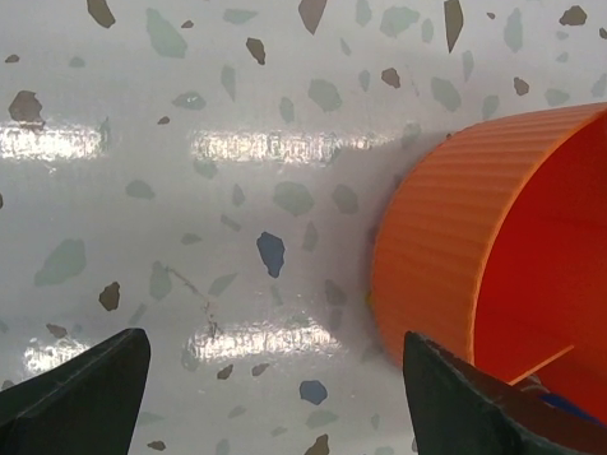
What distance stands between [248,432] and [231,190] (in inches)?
4.56

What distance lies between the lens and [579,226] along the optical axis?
0.607ft

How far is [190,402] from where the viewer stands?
8.83 inches

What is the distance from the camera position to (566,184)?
0.186 metres

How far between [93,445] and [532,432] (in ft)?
0.286

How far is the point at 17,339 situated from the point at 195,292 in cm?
7.5

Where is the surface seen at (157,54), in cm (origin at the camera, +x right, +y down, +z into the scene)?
(-6.1, -7.2, 21.1)

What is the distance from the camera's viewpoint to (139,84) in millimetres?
210

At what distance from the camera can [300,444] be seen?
24.3 centimetres

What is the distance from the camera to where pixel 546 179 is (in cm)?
19.5

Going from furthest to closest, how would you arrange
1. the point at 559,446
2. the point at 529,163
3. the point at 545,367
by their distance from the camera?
the point at 545,367, the point at 529,163, the point at 559,446

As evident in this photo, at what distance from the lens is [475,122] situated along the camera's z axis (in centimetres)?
26.3

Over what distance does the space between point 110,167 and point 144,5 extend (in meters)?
0.068

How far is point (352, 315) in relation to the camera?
0.247 metres

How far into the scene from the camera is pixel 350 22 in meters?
0.238

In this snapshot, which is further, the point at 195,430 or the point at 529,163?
the point at 195,430

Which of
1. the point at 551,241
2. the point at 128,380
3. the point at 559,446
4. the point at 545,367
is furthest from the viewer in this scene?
the point at 545,367

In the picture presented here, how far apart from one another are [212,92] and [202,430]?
0.154 m

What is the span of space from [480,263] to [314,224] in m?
0.099

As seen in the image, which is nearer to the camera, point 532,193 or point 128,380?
point 128,380

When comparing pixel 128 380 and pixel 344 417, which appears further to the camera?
pixel 344 417

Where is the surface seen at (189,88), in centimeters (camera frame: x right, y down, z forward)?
(-4.9, -5.9, 21.6)

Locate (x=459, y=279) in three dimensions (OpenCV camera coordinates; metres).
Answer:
(0.050, 0.017, 0.159)
